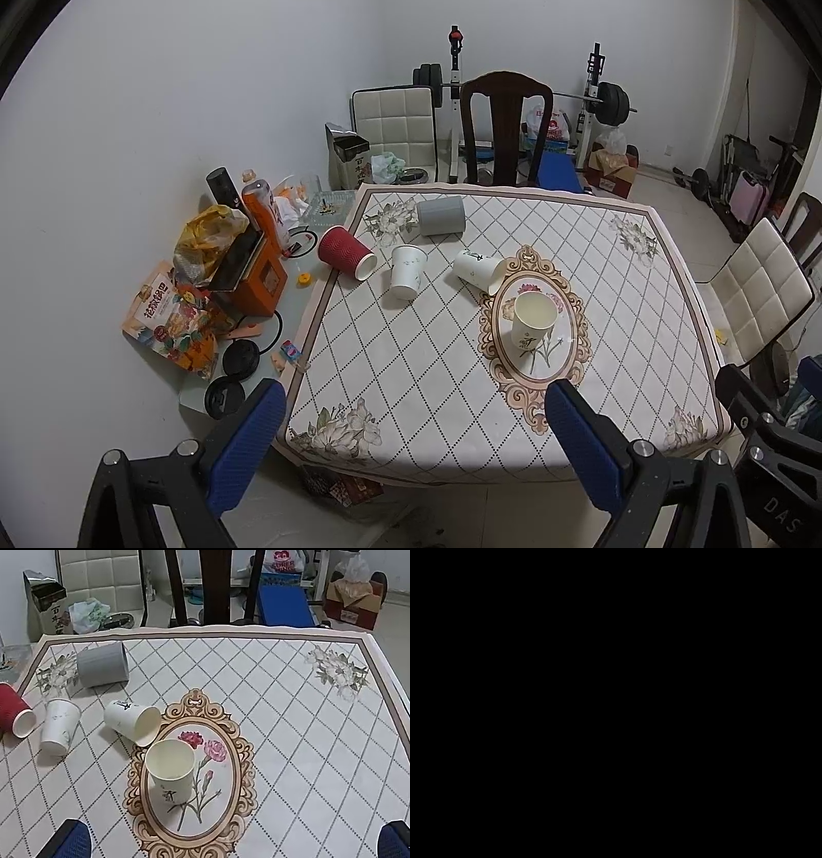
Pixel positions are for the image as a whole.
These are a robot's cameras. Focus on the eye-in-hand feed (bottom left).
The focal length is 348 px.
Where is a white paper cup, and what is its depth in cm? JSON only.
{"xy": [130, 721], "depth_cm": 56.2}
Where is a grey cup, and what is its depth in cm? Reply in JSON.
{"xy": [103, 664], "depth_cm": 66.0}
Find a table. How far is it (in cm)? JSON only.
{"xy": [292, 792], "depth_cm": 55.1}
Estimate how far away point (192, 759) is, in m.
0.486
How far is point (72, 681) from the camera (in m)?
0.720
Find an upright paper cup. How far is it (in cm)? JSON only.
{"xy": [170, 769], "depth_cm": 48.2}
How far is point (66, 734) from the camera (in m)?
0.567
